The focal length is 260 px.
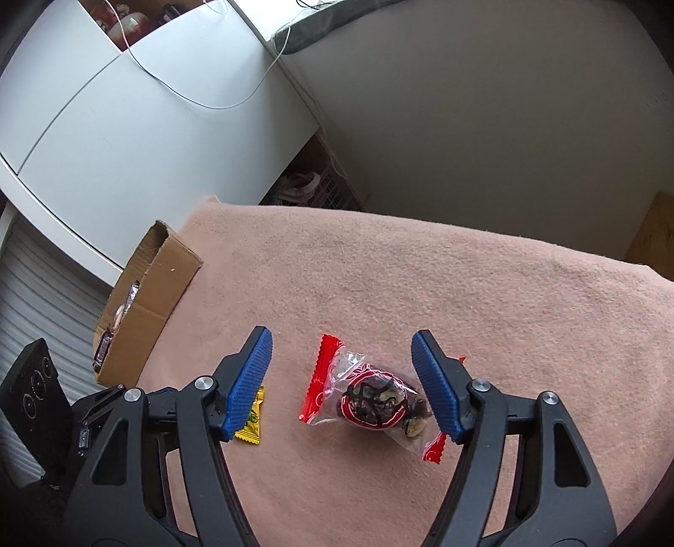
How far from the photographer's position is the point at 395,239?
0.192 metres

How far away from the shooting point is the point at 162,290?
28.2 cm

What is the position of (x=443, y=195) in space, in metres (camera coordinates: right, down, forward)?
(0.305, -0.206, 0.690)

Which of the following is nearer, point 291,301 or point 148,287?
point 291,301

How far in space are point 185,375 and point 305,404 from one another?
0.577 feet

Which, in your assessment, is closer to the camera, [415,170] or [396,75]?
[396,75]

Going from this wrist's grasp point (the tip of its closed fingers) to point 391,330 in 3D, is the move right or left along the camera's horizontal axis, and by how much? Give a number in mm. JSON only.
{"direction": "right", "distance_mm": 32}

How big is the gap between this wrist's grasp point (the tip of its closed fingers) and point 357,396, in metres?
0.032

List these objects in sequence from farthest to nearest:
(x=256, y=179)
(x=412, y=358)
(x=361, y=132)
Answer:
(x=361, y=132) > (x=256, y=179) > (x=412, y=358)

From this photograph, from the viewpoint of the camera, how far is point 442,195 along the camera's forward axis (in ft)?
2.282

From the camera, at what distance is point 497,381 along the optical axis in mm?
111

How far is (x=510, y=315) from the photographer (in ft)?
0.408

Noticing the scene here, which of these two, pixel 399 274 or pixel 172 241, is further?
pixel 172 241

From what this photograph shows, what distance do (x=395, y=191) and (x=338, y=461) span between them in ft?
2.569

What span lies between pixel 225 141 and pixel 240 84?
155mm

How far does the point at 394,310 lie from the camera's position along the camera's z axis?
163 mm

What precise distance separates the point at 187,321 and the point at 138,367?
0.127 m

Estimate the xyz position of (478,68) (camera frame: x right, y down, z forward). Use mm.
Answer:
(262, -371, 327)

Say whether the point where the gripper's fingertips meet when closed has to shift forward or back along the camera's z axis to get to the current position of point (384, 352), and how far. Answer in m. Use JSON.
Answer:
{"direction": "forward", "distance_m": 0.023}

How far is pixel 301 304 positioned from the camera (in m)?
0.203

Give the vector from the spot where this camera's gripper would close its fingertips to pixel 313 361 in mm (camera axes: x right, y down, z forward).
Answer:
(-19, 30, 42)

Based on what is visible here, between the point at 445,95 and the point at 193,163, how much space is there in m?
0.549

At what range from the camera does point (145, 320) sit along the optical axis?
268mm

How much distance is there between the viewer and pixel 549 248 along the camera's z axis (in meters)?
0.128

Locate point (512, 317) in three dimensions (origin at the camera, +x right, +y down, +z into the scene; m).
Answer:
(0.100, 0.030, 0.123)

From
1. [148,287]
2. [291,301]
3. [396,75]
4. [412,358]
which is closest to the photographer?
[412,358]

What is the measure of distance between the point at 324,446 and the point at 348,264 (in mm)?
134
